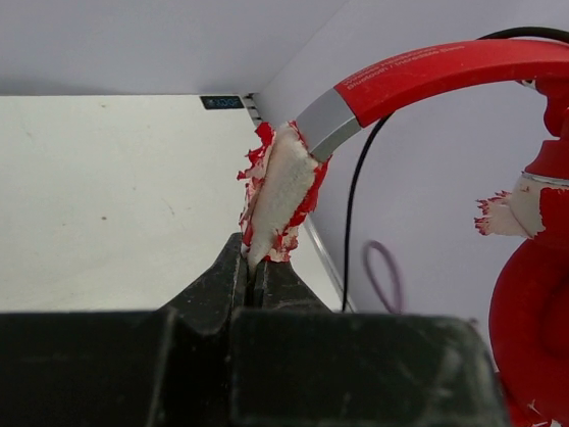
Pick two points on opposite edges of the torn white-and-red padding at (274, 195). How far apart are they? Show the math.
Actual size ≈ 2.0 cm
Edges: (246, 184), (311, 210)
Apparent size = √((311 - 246)² + (210 - 184)²) = 70 px
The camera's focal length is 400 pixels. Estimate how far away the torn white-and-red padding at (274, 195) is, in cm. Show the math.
Depth = focal length · actual size / apparent size = 400 · 2.0 / 70 = 11.4 cm
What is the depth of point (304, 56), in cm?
84.9
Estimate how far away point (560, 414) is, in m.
0.14
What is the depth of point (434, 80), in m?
0.10
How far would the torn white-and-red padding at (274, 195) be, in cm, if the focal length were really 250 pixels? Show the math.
Depth = focal length · actual size / apparent size = 250 · 2.0 / 70 = 7.1 cm
